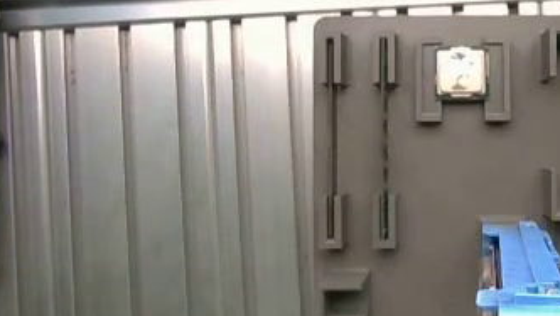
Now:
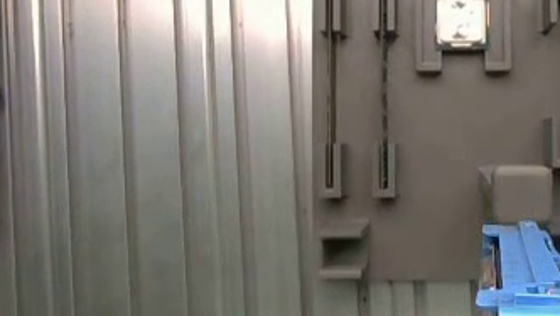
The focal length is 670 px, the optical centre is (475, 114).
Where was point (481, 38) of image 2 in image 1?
[481, 88]
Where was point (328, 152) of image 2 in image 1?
[329, 204]
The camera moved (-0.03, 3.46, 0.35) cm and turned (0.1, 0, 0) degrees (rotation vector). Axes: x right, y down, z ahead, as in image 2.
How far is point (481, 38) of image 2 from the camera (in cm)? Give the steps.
Same point in image 1: (481, 88)
Lens distortion: small
Without the rotation = (481, 88) rotated by (-0.1, 0, 0) degrees = (481, 89)
Parallax in y = 89 - 38 = 51 px
Pixels from centre = 89 - 114 = -25 px
Depth = (focal length × move down - pixels from centre × move ahead) / parallax = (670 × 3.46 - (-25) × 0.35) / 51 = (2318.2 - (-8.75)) / 51 = 2326.95 / 51 = 45.6 cm
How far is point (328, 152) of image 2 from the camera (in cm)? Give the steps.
Same point in image 1: (329, 204)
Lens distortion: small
Without the rotation = (329, 204) rotated by (-0.1, 0, 0) degrees = (329, 205)
Parallax in y = 205 - 152 = 53 px
Pixels from centre = 205 - 114 = 91 px
Depth = (focal length × move down - pixels from centre × move ahead) / parallax = (670 × 3.46 - 91 × 0.35) / 53 = (2318.2 - 31.85) / 53 = 2286.35 / 53 = 43.1 cm
